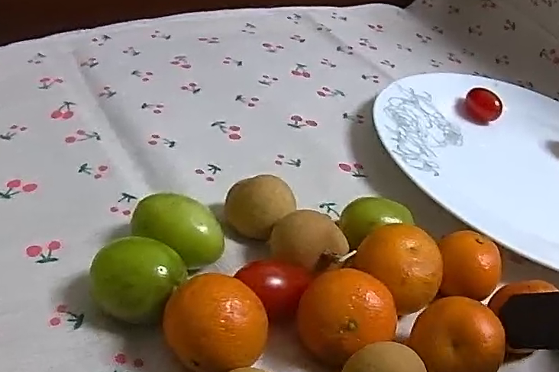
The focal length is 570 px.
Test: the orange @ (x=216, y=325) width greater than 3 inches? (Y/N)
N
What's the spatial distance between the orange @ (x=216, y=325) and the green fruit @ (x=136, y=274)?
~1.3 inches
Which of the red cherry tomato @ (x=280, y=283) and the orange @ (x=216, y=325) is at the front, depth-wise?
The orange
